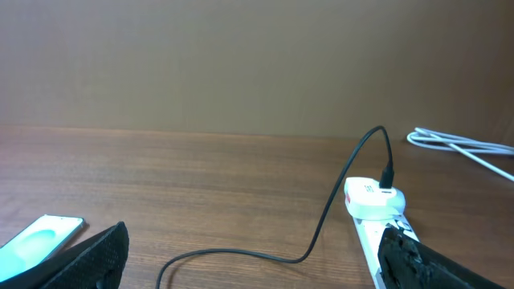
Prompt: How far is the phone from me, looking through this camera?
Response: about 0.328 m

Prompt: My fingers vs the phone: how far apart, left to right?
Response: left 0.269 m

